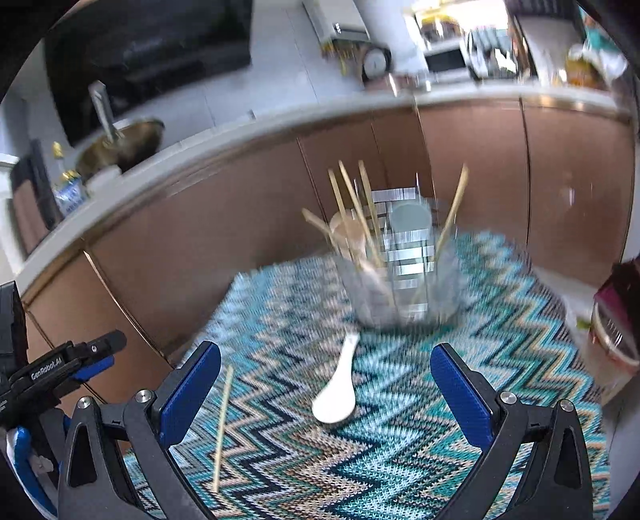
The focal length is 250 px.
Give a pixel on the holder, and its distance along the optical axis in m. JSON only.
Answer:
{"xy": [400, 275], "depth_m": 0.252}

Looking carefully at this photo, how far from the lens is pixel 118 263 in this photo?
1.259 ft

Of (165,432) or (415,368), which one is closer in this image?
(165,432)

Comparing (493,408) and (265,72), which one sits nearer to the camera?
(493,408)

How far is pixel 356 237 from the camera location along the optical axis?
0.973 feet

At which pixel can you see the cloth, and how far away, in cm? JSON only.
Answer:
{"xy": [500, 360], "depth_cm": 20.8}

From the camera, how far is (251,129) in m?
0.48

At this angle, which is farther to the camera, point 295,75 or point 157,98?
point 295,75

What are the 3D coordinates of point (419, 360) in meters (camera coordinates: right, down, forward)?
(0.106, 0.099, 0.253)

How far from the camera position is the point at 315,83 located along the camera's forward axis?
1.08m

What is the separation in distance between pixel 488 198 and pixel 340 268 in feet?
2.80

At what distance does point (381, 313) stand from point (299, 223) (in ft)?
1.35

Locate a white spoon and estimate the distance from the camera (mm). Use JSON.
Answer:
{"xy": [338, 384], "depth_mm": 254}

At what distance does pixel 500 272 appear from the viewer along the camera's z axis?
0.31 metres

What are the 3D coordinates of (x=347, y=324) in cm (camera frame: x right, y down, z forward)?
(3.0, 7.2, 34.2)

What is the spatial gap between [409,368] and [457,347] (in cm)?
6.3

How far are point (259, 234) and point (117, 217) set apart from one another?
34.3cm

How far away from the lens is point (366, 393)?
24.2 cm

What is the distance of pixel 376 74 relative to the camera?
1142mm

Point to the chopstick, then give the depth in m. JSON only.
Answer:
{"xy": [221, 428], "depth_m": 0.244}

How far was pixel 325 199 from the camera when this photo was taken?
669 mm
